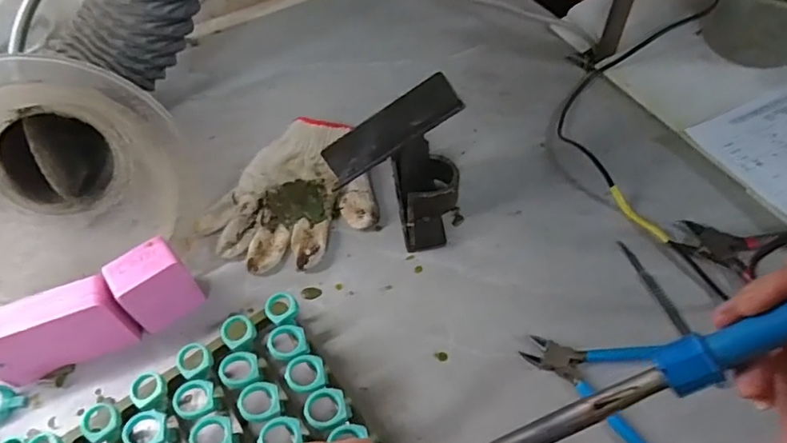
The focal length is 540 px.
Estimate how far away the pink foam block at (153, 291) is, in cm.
45.8
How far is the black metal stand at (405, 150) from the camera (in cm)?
48.9
